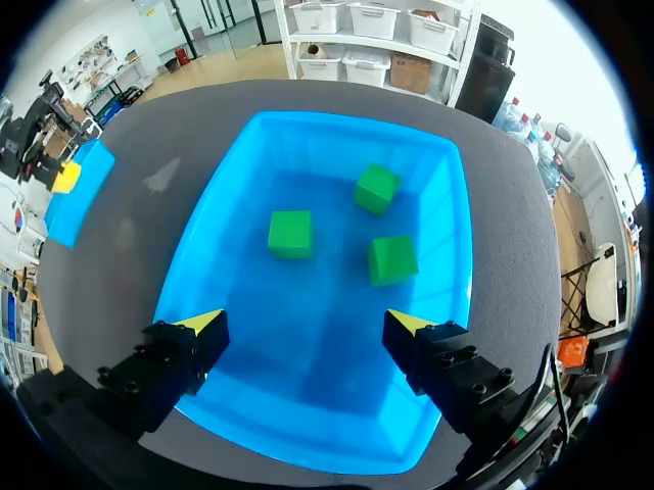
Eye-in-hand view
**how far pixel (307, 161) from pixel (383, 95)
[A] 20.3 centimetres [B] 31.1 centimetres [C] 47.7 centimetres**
A

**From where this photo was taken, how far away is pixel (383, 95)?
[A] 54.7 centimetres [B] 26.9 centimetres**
B

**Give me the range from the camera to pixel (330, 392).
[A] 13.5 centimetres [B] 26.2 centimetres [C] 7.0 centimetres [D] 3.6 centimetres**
A

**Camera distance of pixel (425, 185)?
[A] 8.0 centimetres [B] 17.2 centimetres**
B

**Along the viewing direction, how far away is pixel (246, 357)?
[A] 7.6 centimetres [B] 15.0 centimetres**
B

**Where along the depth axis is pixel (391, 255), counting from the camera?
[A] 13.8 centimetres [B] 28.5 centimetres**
A

